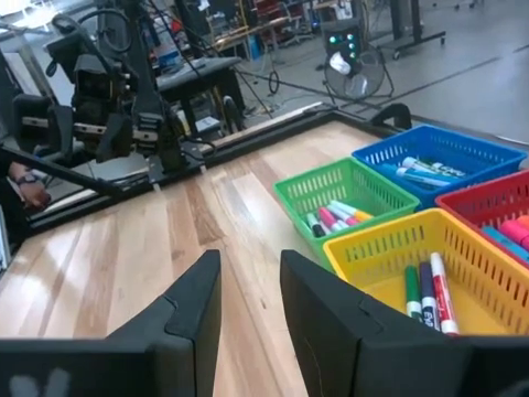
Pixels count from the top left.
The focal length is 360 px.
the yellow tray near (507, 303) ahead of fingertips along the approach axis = 120 mm
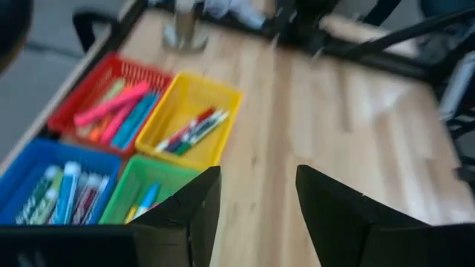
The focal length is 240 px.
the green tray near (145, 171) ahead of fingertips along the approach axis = 188 mm
